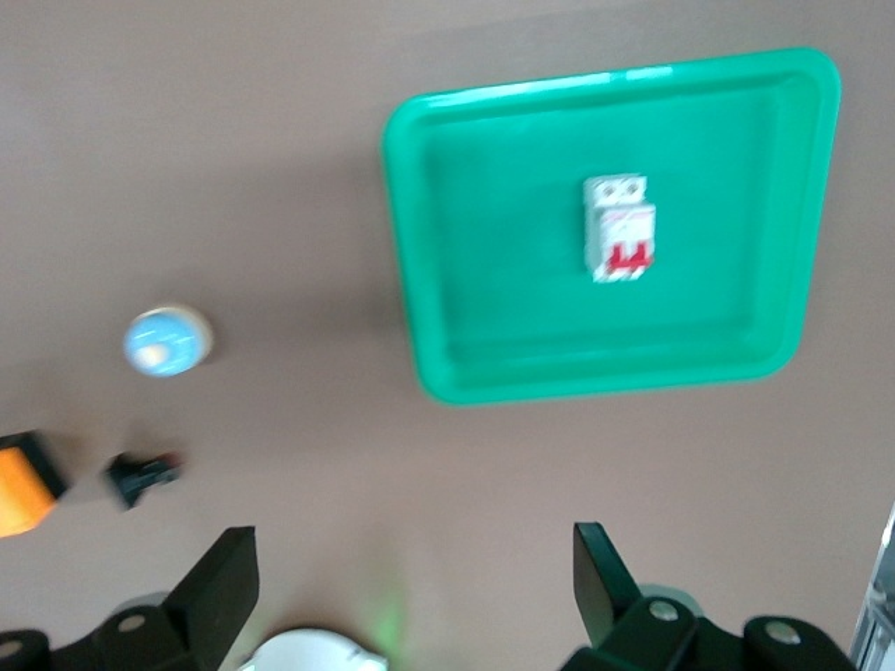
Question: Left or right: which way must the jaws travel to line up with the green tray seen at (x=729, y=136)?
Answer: Right.

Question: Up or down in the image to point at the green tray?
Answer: Up.

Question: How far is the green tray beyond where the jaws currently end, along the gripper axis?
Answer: 275 mm.

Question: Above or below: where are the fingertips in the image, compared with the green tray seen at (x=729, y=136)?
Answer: Below.

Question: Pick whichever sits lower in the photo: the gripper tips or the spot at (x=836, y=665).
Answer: The spot at (x=836, y=665).

